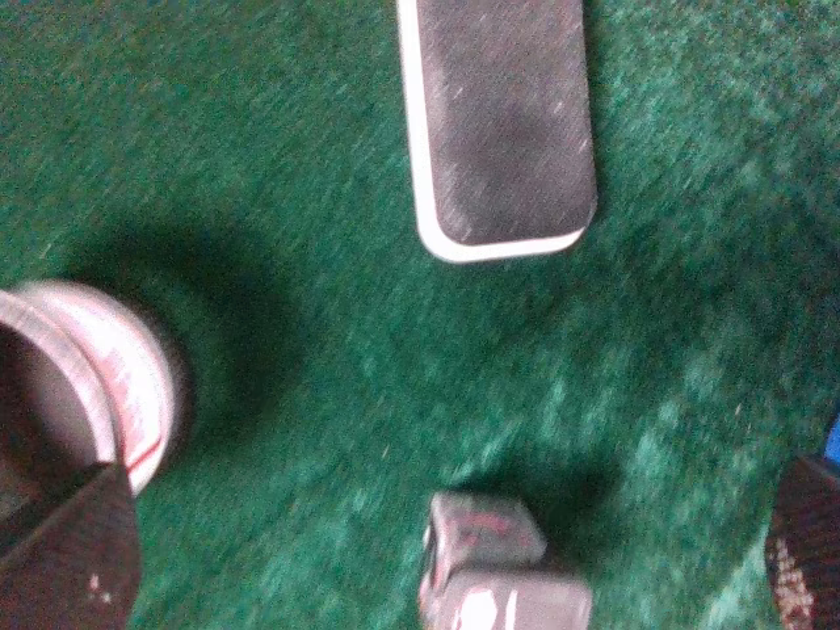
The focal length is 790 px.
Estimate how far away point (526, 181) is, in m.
0.264
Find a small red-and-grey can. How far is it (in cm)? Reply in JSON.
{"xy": [95, 390], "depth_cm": 20.3}
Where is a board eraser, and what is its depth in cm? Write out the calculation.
Location: (494, 71)
Edges: (408, 133), (589, 119)
Size in pixels = sqrt((589 - 408)^2 + (133 - 119)^2) = 182 px
Actual size ≈ 6.0 cm
Distance = focal length * actual size / size in pixels = 790 * 6.0 / 182 = 26.0 cm
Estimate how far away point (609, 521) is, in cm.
30.7
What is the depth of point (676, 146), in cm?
29.6
